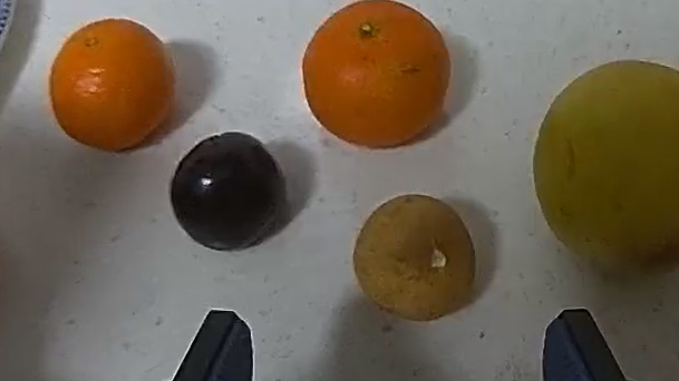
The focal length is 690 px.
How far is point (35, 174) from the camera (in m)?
0.20
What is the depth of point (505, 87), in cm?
20.9
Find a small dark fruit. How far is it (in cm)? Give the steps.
Pixel: (229, 191)
Endpoints: (206, 140), (249, 246)
Size in pixels = sqrt((249 - 206)^2 + (246 - 140)^2) = 114 px
Actual size: about 2.9 cm
Depth = focal length * actual size / size in pixels = 690 * 2.9 / 114 = 17.6 cm
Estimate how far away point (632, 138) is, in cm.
13.9
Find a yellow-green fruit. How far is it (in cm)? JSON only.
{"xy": [638, 150], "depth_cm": 13.7}
